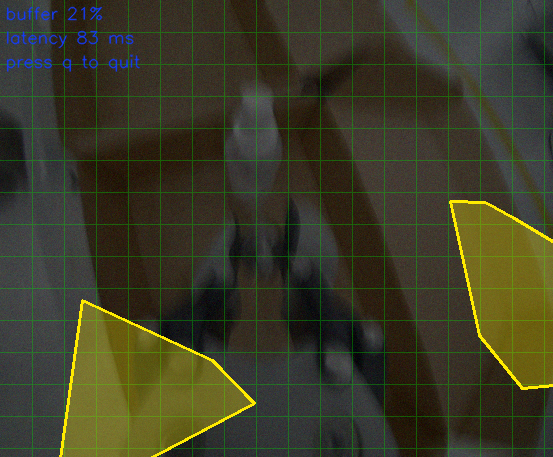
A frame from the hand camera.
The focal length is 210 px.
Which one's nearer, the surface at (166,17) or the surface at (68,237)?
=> the surface at (68,237)
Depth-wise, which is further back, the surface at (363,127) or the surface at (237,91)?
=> the surface at (237,91)
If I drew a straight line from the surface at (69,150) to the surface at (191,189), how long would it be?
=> 10.3 cm
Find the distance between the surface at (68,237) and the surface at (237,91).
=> 22.7 cm
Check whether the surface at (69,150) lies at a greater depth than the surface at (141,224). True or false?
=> false
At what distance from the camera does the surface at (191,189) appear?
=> 22.4 cm
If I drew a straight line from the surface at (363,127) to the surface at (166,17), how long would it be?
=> 30.2 cm
